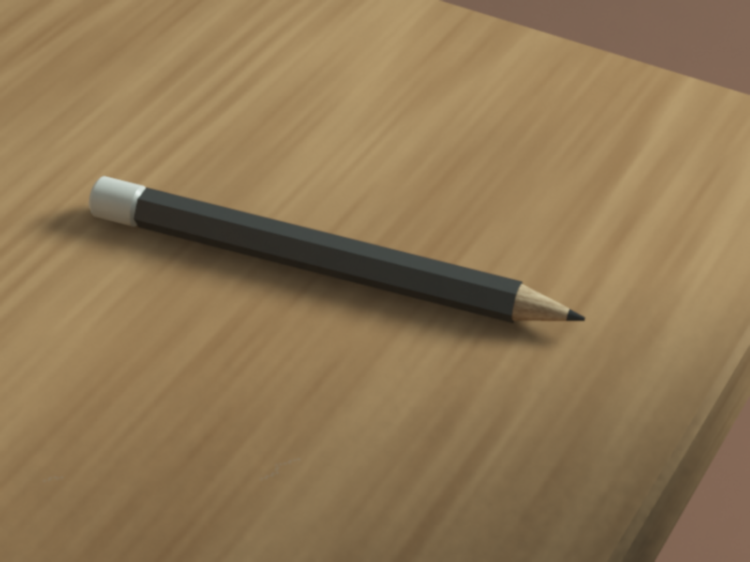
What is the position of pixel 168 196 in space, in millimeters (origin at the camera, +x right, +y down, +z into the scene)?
(-50, -20, 469)

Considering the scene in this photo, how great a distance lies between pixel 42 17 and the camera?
548 millimetres

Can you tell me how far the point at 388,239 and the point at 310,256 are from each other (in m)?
0.03

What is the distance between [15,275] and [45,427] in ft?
0.17

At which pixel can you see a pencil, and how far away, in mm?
(323, 253), 457 mm

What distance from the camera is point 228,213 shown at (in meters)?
0.47

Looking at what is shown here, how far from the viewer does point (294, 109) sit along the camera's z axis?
1.697 ft

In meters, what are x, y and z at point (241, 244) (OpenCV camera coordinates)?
(-0.032, -0.009, 0.462)

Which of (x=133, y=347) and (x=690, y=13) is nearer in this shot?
(x=133, y=347)

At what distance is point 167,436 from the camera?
41.8 cm

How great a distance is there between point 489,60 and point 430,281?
10.9 cm

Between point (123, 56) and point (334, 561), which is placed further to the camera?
point (123, 56)

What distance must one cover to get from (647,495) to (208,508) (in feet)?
0.30

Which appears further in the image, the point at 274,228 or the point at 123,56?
the point at 123,56

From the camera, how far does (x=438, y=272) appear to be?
451mm

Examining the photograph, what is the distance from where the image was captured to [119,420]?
1.384ft

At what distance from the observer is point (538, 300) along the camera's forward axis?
0.45 metres

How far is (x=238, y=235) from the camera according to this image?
46.2 centimetres
